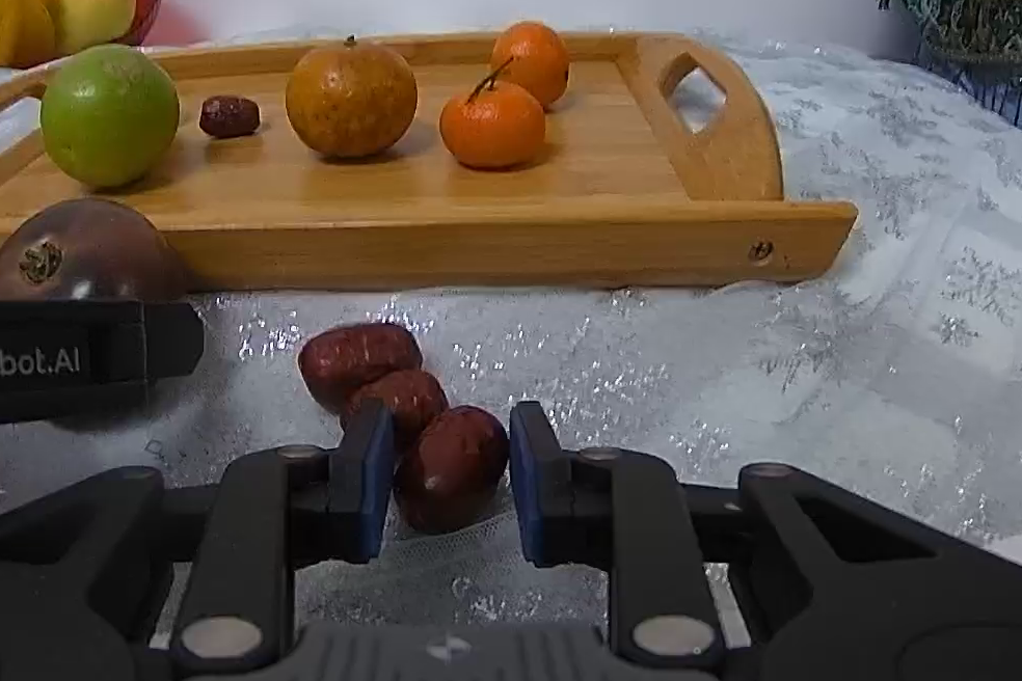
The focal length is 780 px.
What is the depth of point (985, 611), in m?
0.05
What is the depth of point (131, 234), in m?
0.20
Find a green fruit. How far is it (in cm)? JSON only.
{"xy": [110, 108], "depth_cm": 27.8}
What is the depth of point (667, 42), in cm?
39.5
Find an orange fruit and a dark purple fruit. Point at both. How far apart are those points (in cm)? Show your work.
Orange fruit: at (538, 52), depth ~ 34.7 cm
Dark purple fruit: at (76, 248), depth ~ 18.7 cm
Offset across the image ~ 16.3 cm
Depth offset = 34.7 - 18.7 = 16.0 cm
Total distance = sqrt(offset across the image**2 + depth offset**2) = sqrt(16.3**2 + 16.0**2) = 22.8 cm
